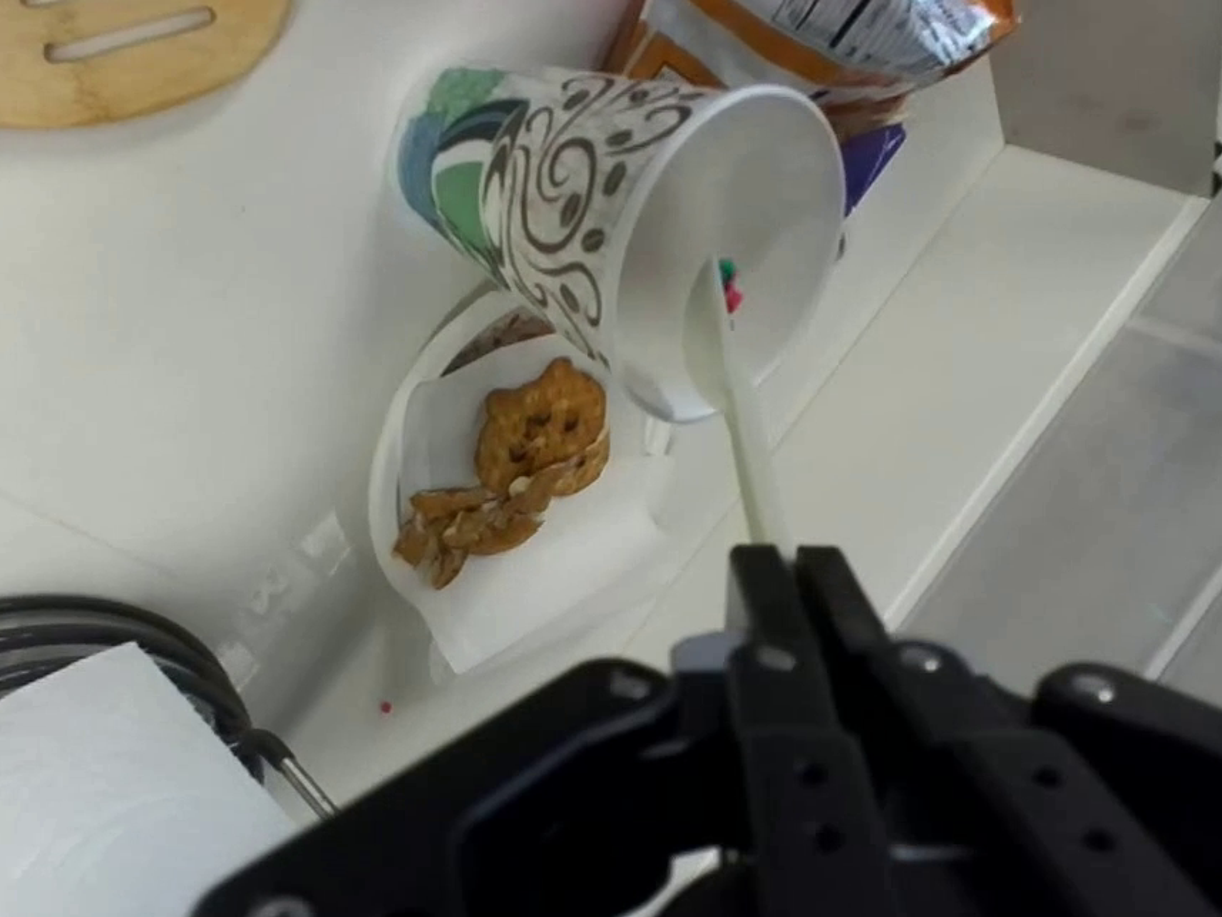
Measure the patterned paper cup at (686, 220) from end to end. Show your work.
Real span: about 10.6 cm
Edge pixels: (510, 72), (804, 319)
Span in pixels = sqrt((804 - 510)^2 + (319 - 72)^2) = 384 px
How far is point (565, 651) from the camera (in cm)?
49.7
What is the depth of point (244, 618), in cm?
36.0
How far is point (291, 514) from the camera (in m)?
0.35
